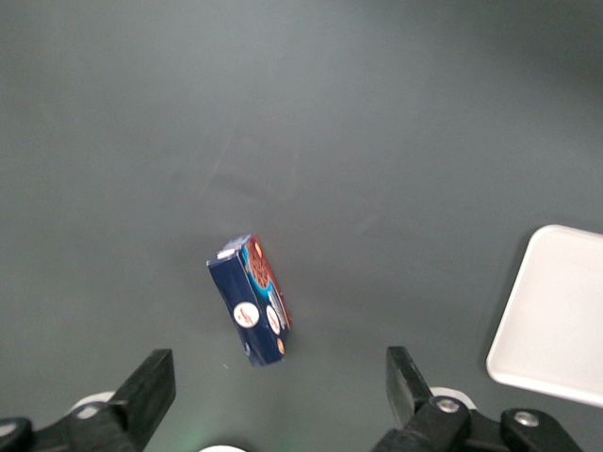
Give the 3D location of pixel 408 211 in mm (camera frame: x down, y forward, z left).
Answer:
(-29, 547, -156)

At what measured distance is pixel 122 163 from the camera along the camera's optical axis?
21.25 inches

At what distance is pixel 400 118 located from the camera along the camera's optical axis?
0.518 m

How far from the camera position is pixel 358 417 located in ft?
2.030

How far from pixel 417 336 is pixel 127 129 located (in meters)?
0.546

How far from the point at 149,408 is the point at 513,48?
589 millimetres

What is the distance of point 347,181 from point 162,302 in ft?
1.159

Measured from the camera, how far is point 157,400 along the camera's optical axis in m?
0.133

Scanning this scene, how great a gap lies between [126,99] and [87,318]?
0.359m

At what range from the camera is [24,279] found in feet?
1.921

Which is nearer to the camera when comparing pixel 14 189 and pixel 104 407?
pixel 104 407

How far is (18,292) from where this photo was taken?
591 mm

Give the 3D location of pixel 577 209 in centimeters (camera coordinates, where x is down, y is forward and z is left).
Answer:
(-3.2, 54.3, -40.9)

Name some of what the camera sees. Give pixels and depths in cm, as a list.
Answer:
- box (252, 300): 45.1 cm

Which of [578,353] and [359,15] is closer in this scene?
[359,15]

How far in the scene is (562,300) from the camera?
57.2 cm

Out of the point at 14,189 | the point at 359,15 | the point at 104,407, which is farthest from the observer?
the point at 14,189

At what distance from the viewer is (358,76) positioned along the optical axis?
0.506 meters
